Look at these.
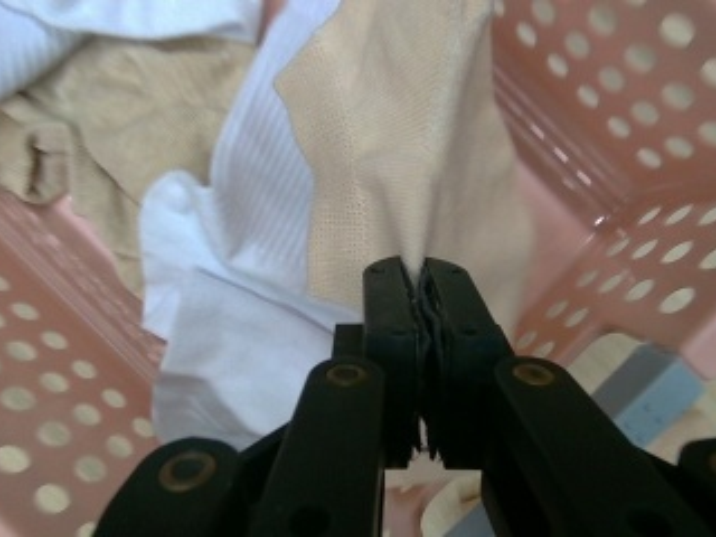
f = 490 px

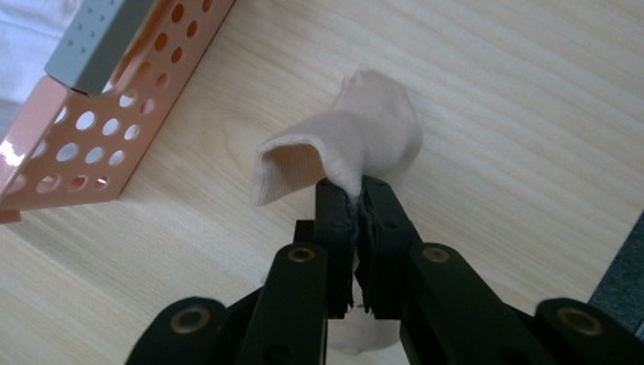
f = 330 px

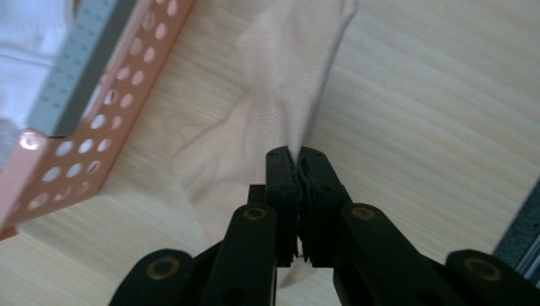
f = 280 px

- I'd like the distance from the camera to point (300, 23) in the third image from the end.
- Estimated at 17.3 centimeters.
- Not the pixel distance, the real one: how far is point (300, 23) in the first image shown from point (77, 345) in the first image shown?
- About 14.4 centimeters, straight-line.
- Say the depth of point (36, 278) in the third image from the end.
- 19.1 centimeters from the camera.
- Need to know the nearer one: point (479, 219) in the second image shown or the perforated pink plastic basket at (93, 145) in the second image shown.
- The perforated pink plastic basket at (93, 145) in the second image shown, it seems.
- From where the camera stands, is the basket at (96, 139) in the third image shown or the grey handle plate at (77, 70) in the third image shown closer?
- The grey handle plate, it seems.
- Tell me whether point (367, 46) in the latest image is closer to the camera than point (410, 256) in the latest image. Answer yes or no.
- No
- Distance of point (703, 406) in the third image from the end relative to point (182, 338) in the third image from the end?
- 20.4 centimeters or so.
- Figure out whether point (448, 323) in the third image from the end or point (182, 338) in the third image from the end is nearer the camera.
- Going with point (448, 323) in the third image from the end.
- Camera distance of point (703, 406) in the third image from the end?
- 19.0 centimeters.
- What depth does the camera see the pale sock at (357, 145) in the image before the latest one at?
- 12.4 centimeters from the camera.
